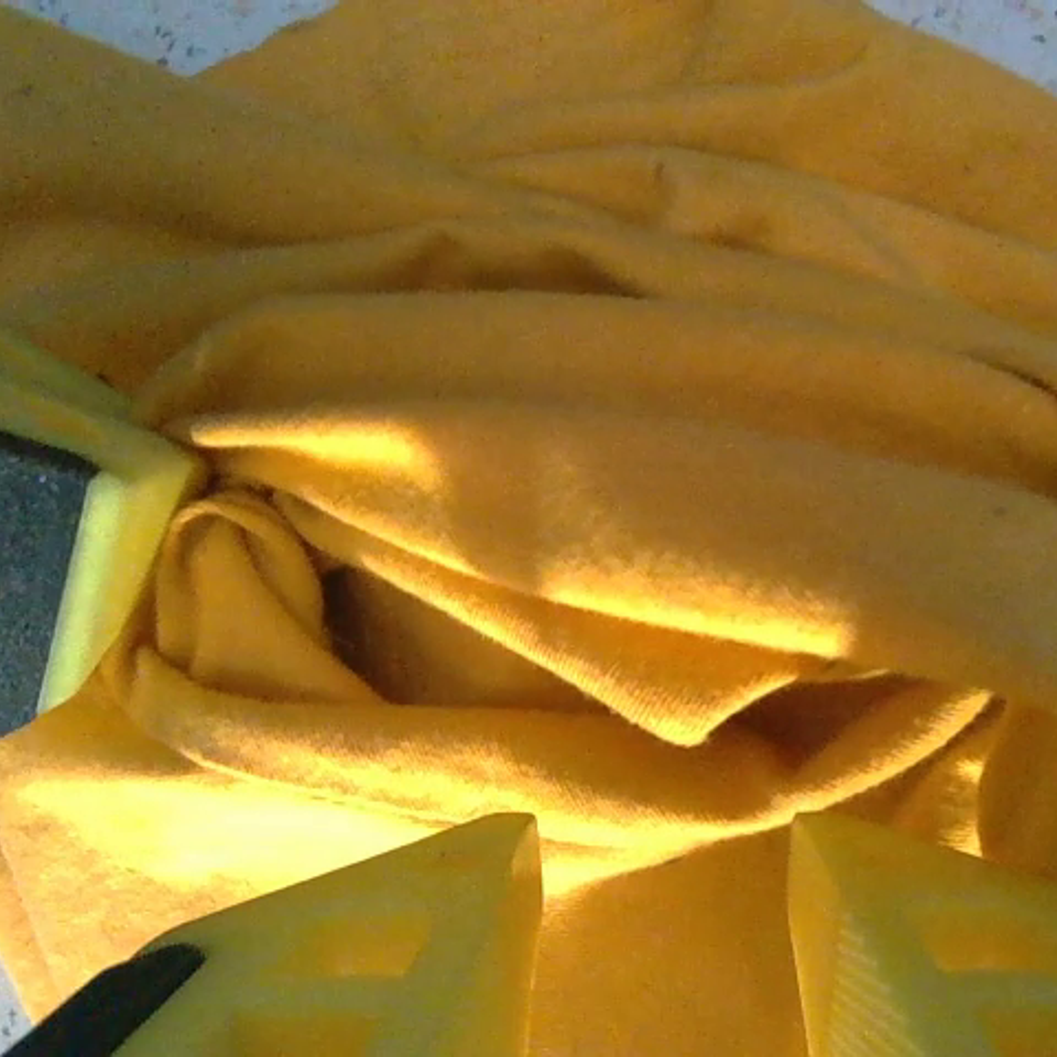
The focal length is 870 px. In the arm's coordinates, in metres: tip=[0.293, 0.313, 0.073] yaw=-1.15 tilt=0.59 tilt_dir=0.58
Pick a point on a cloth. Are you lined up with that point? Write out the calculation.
Cloth: pixel (542, 254)
Going straight down, the gripper lands at: (677, 826)
Offset right in the image ≈ -0.019 m
Offset up in the image ≈ 0.080 m
Image right, in the arm's axes = (cos(yaw), sin(yaw)) = (cos(-1.15), sin(-1.15)) = (0.408, -0.913)
Image up, in the arm's axes = (-sin(yaw), cos(yaw)) = (0.913, 0.408)
Move = offset right · image right + offset up · image up = -0.019 · (0.408, -0.913) + 0.080 · (0.913, 0.408) = (0.065, 0.050) m
Target = tip + move = (0.293, 0.313) + (0.065, 0.050) = (0.358, 0.363) m
Distance to move = √(0.065² + 0.050²) = 0.082 m
Lined up (within 0.02 m)? 0.082 ≥ 0.02, so no
